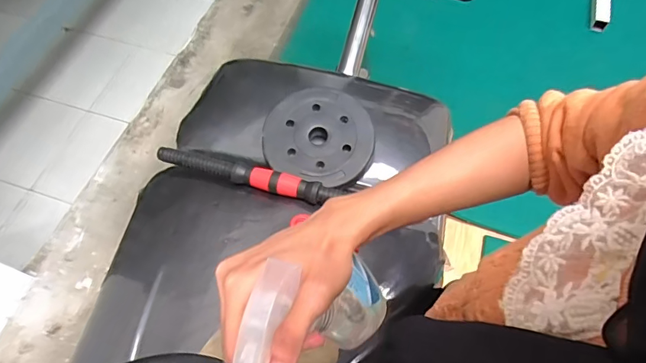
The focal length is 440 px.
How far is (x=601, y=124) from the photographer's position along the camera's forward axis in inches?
11.53

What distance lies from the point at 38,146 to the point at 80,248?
73.1cm

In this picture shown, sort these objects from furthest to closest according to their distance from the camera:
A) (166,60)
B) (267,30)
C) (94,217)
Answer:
(166,60)
(267,30)
(94,217)

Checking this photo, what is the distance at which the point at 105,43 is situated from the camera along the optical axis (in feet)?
6.509

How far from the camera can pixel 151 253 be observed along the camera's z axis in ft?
2.000

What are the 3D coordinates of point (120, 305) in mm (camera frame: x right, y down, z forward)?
(-274, 168, 592)

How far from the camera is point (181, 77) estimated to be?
1545 millimetres

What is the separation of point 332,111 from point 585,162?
437mm

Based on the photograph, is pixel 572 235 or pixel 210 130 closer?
pixel 572 235

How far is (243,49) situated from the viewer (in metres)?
1.620

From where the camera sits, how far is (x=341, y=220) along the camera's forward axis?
29.4cm

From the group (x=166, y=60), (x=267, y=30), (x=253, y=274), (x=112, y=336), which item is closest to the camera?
(x=253, y=274)

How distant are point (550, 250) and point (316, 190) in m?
0.444

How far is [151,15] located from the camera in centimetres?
198.6

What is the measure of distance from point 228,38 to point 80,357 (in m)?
1.308

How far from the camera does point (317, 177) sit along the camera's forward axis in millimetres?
656

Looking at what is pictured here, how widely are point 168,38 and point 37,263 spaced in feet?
3.813

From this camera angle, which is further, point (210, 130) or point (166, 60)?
point (166, 60)

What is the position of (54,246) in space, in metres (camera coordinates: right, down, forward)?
(-0.763, 0.186, 1.249)

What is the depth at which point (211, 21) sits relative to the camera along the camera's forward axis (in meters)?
1.625

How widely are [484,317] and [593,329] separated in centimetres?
7.1

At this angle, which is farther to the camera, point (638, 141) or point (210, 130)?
point (210, 130)

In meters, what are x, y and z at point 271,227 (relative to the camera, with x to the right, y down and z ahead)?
(-0.071, 0.063, 0.608)
